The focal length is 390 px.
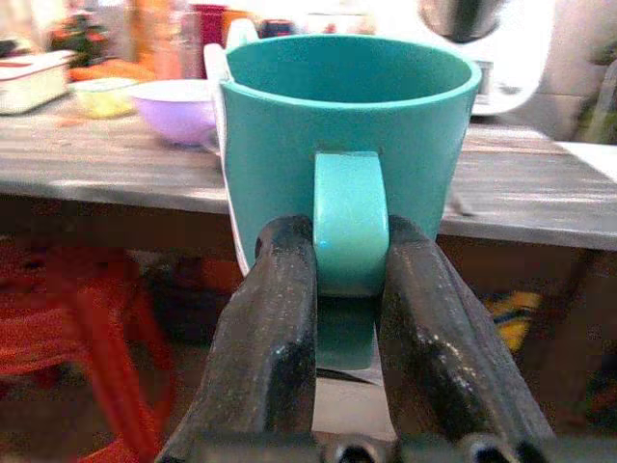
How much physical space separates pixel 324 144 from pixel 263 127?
0.049 ft

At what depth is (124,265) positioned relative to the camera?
2.433 feet

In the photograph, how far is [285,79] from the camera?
0.474 ft

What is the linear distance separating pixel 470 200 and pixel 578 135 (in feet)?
2.178

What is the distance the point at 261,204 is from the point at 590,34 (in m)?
1.077

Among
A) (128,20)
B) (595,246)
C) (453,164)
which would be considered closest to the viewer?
(453,164)

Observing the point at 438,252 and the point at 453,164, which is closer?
the point at 438,252

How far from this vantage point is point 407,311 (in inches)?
2.52

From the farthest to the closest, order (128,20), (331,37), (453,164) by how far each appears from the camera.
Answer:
(128,20) → (331,37) → (453,164)

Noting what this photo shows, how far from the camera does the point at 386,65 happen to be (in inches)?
5.52

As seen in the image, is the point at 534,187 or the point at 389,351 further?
the point at 534,187

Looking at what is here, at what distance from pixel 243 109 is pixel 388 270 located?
0.050 m

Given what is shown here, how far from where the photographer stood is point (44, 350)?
2.109ft

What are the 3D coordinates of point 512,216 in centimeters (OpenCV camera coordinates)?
(19.0, -1.0, 36.3)

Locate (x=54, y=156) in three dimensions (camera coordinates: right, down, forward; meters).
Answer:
(-0.319, -0.088, 0.494)

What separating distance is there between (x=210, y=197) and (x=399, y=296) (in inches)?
13.46

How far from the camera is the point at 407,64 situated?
5.35 inches

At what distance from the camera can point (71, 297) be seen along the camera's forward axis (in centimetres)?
65.6

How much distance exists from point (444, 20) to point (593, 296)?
51.6 centimetres

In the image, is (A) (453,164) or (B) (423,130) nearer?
(B) (423,130)

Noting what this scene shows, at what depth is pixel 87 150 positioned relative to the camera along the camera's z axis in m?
0.516

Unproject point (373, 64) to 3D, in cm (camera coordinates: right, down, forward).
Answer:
(2.4, -5.9, 14.2)

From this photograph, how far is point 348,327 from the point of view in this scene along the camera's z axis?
0.088 metres
